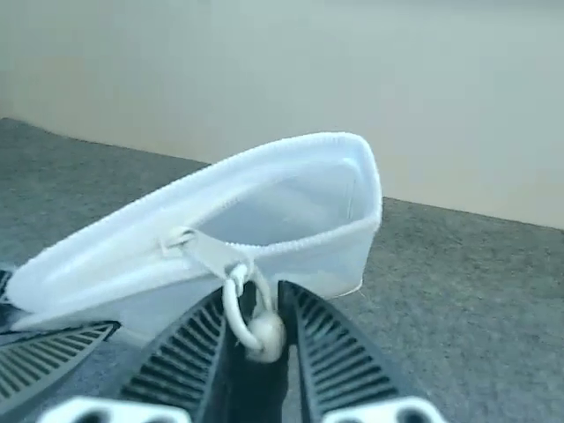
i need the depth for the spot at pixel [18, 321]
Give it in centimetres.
I'd say 15.0 centimetres.
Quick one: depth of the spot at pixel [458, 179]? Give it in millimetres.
Looks like 427 millimetres.
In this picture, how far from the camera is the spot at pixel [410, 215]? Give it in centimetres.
Depth: 43.2 centimetres.
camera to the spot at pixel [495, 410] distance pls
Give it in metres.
About 0.251 metres from the camera.
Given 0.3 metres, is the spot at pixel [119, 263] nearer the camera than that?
yes
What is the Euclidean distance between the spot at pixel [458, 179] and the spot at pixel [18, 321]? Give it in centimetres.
Close to 40.2 centimetres.
